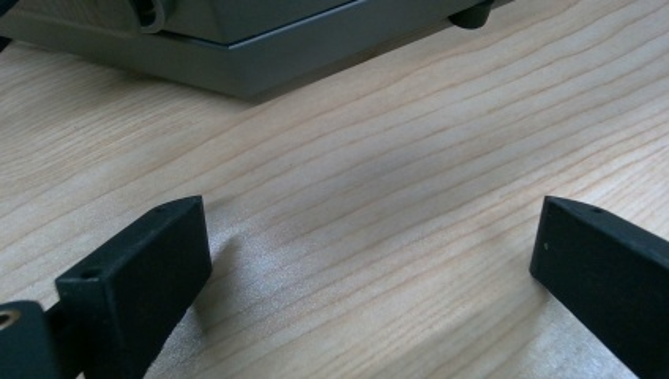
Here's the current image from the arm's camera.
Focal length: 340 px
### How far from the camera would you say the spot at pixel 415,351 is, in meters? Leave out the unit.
0.103

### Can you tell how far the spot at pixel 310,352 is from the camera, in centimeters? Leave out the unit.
10.3

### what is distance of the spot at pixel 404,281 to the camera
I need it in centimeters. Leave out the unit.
11.4

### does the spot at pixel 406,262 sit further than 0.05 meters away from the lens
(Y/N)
Y

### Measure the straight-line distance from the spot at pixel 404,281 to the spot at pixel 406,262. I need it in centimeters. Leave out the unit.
0.7

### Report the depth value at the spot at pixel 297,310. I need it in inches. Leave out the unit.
4.3

